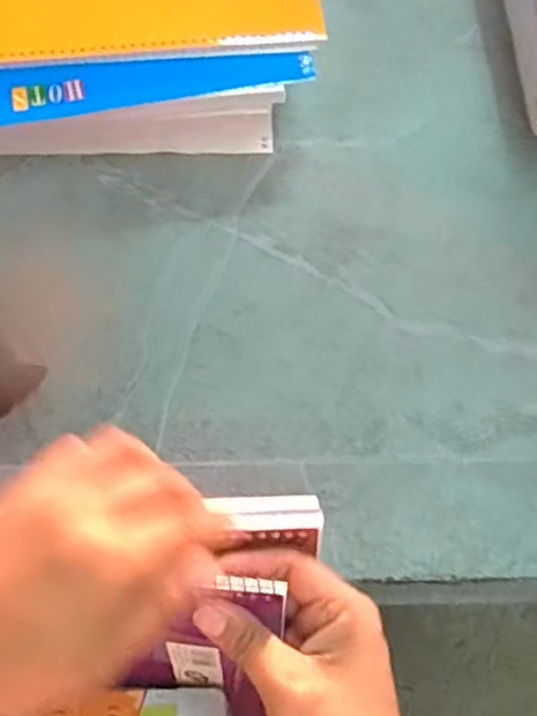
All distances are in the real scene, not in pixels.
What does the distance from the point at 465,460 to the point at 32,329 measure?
10.31 inches

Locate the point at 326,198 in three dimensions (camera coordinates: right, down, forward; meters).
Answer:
(0.037, -0.107, 0.481)

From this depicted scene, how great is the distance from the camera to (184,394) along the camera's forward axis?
1.374 feet

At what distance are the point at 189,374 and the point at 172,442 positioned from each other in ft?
0.138

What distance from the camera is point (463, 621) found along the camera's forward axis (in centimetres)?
123.3

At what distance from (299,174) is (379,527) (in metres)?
0.236

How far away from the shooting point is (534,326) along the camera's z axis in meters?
0.452

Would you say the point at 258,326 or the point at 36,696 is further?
the point at 258,326

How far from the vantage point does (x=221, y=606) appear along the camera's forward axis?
0.316 metres

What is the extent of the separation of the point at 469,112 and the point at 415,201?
0.284 feet

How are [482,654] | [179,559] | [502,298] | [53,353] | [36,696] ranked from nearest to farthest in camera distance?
[36,696] → [179,559] → [53,353] → [502,298] → [482,654]

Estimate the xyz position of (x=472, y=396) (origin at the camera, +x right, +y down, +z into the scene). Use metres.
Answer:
(0.117, 0.022, 0.433)

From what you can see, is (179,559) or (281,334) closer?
(179,559)

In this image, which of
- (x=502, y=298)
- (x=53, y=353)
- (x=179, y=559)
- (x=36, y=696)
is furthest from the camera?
(x=502, y=298)

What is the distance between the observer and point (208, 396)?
419 mm

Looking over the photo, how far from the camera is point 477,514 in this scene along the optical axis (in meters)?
0.403

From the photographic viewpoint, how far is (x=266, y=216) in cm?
47.4

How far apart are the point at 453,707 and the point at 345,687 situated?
3.419 feet

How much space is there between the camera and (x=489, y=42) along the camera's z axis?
54.7 centimetres

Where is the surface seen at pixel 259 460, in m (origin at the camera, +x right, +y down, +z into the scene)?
(-0.006, 0.057, 0.407)

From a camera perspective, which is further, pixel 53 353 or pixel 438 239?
pixel 438 239

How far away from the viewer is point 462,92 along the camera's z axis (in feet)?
1.689

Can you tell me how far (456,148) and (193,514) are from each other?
13.13 inches
